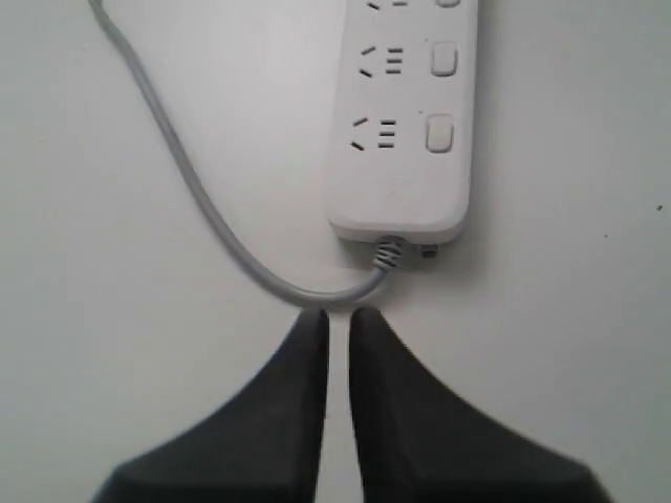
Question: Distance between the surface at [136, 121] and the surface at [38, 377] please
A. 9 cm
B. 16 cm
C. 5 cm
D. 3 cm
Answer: B

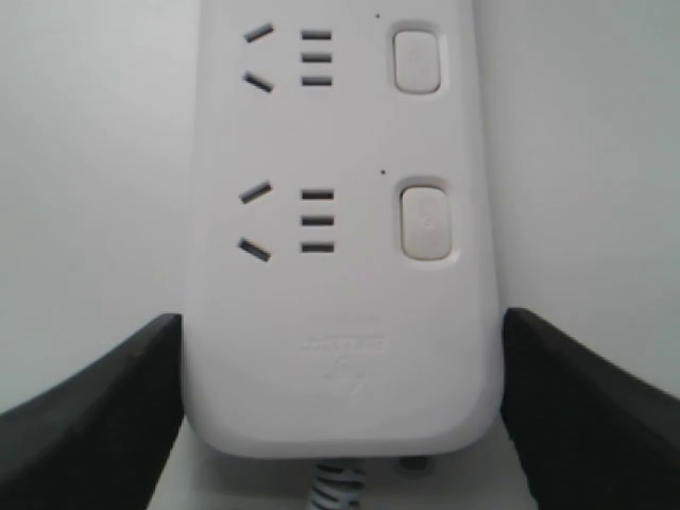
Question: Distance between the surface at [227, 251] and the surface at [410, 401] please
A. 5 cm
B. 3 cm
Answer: A

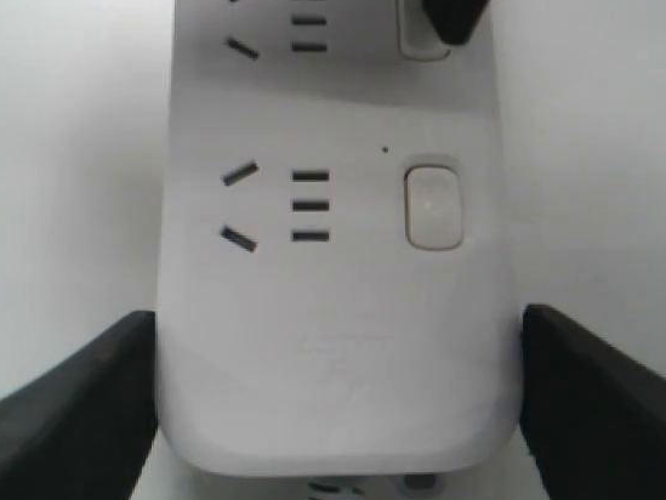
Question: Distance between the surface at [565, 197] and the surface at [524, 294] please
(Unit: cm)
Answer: 3 cm.

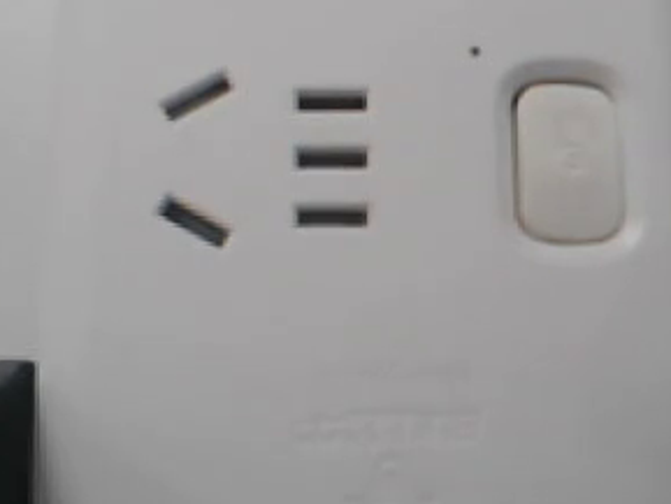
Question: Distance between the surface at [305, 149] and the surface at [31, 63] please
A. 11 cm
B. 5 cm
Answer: B

